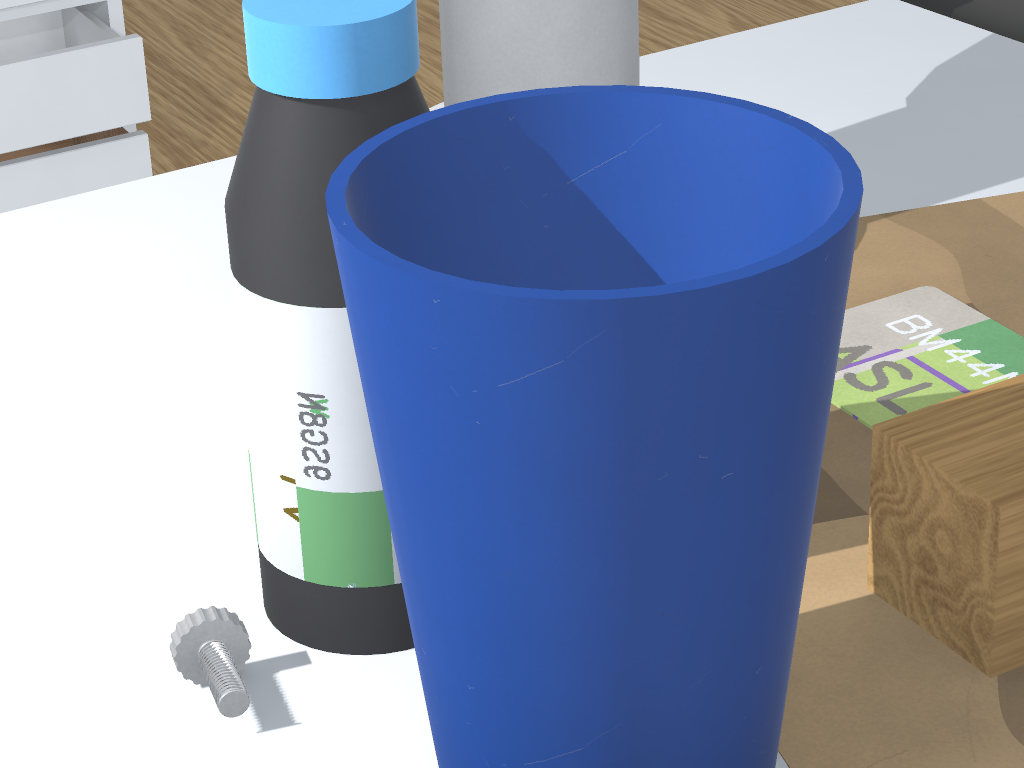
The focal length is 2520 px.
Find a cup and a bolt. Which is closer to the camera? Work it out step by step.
Cup: at (599, 419), depth ≈ 36.1 cm
Bolt: at (214, 655), depth ≈ 45.7 cm
Compare the depths: 36.1 < 45.7
Closer: cup
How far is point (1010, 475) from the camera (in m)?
0.451
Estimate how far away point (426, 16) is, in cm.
276.7
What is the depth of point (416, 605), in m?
0.404
